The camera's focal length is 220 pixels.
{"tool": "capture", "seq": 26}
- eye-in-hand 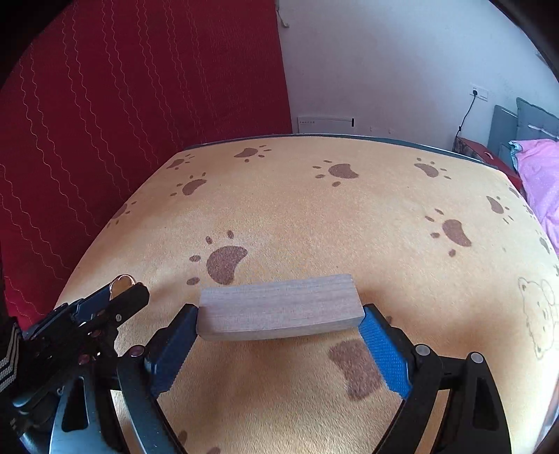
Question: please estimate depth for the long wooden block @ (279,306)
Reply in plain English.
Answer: The depth is 112 mm.

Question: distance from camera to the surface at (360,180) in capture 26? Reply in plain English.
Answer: About 252 mm from the camera.

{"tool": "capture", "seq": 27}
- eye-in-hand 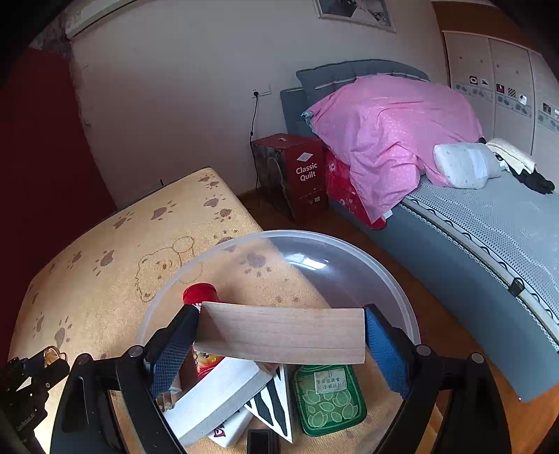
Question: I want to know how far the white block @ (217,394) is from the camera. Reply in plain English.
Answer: Roughly 104 mm.

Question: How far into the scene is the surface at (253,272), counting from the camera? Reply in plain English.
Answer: It's about 229 mm away.

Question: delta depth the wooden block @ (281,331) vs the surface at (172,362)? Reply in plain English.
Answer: Depth difference is 29 mm.

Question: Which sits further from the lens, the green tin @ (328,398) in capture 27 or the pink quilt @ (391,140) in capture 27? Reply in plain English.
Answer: That would be the pink quilt.

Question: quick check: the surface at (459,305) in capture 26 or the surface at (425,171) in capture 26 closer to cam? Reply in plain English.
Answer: The surface at (459,305) in capture 26.

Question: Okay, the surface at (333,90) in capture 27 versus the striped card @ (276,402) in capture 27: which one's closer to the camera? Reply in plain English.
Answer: The striped card @ (276,402) in capture 27, it seems.

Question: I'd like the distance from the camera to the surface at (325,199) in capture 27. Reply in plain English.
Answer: I'd estimate 1442 mm.

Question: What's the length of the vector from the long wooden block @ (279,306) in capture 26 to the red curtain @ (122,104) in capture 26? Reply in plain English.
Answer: Best guess: 469 mm.

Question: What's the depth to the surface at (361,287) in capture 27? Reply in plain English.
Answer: 173 mm, roughly.

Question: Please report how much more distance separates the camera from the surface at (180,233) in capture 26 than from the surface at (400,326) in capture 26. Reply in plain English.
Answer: Approximately 100 mm.

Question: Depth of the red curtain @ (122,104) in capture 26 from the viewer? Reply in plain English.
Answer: Estimated at 268 mm.

